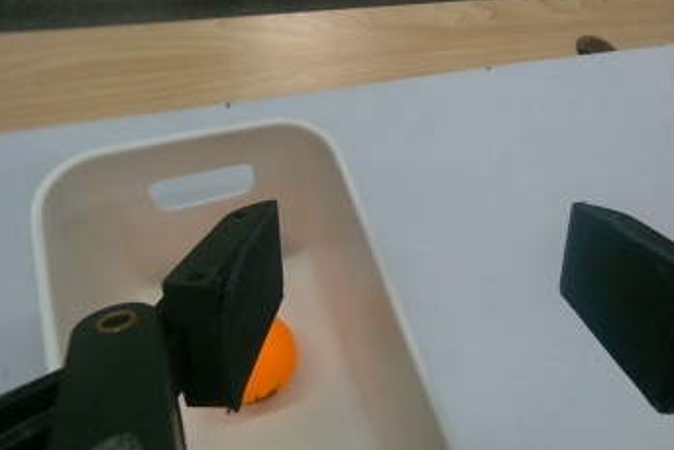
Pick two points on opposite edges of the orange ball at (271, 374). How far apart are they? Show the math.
Physical span ≈ 3.4 cm
Edges: (260, 402), (289, 331)
Span in pixels = √((289 - 260)² + (402 - 331)²) = 77 px
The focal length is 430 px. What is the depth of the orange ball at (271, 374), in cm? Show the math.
Depth = focal length · physical span / span in pixels = 430 · 3.4 / 77 = 19.0 cm
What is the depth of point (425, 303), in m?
0.244
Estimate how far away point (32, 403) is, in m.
0.059
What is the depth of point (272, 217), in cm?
9.3
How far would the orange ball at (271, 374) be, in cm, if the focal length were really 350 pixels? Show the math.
Depth = focal length · physical span / span in pixels = 350 · 3.4 / 77 = 15.5 cm
